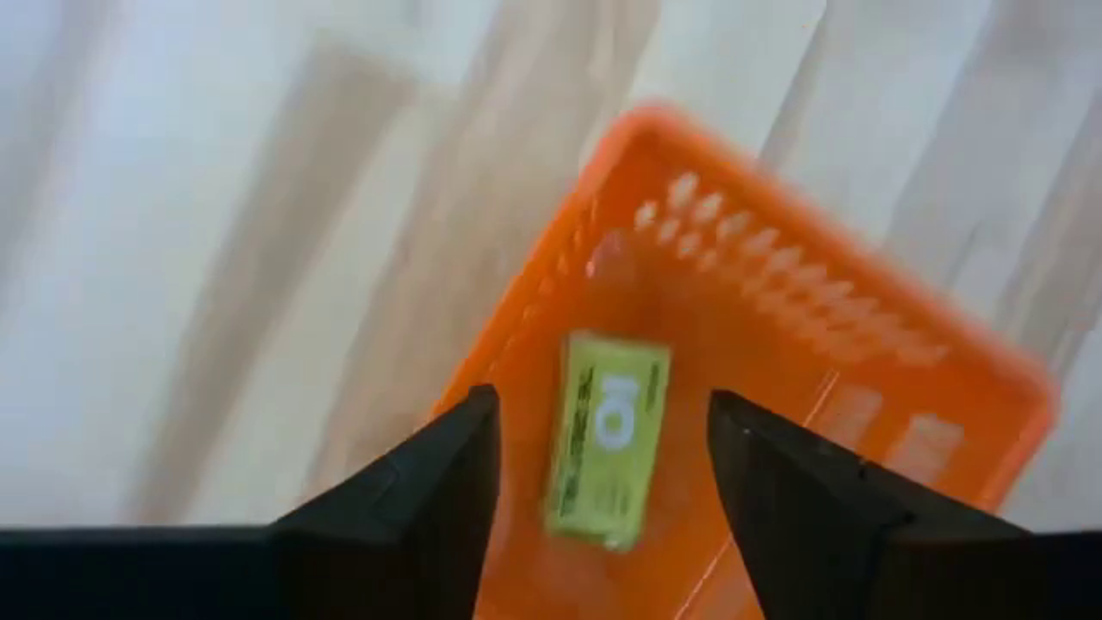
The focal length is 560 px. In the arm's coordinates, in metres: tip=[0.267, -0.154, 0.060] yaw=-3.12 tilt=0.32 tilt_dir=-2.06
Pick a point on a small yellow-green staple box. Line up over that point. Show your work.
Small yellow-green staple box: pixel (613, 369)
Going straight down, the gripper lands at: (561, 366)
Gap right in the picture: about 0.008 m
Gap up in the picture: about 0.004 m
Picture right, in the arm's axes = (cos(yaw), sin(yaw)) = (cos(-3.12), sin(-3.12)) = (-1.000, -0.022)
Picture up, in the arm's axes = (-sin(yaw), cos(yaw)) = (0.022, -1.000)
Move = gap right * picture right + gap up * picture up = 0.008 * (-1.000, -0.022) + 0.004 * (0.022, -1.000) = (-0.008, -0.004) m
Target = tip + move = (0.267, -0.154) + (-0.008, -0.004) = (0.259, -0.158) m
Length of the move = sqrt((-0.008)^2 + (-0.004)^2) = 0.009 m
Lined up before moving (within 0.02 m)? 0.009 < 0.02, so yes
